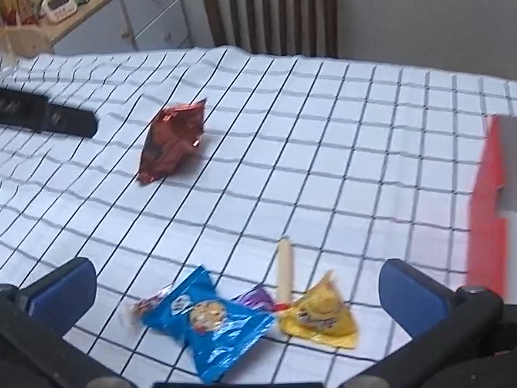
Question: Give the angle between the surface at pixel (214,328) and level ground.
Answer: ~12°.

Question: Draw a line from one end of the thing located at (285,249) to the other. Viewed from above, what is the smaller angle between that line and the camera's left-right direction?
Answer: ~86°.

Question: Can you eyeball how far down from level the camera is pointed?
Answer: ~45°.

